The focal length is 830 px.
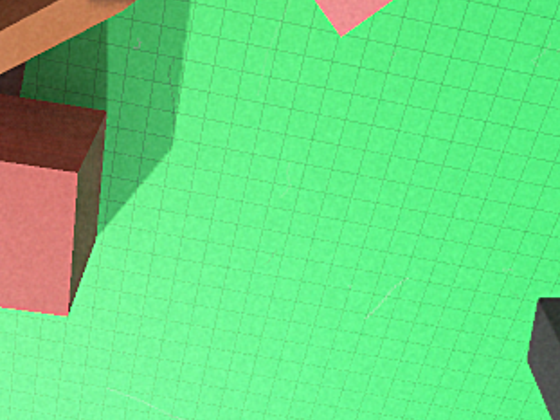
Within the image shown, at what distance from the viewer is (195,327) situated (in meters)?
0.28

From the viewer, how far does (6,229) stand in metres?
0.21

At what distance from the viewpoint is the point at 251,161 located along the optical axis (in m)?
0.25

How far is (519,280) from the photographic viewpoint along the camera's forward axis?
0.904 feet

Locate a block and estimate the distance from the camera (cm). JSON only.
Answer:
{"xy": [0, 200], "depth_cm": 21.0}
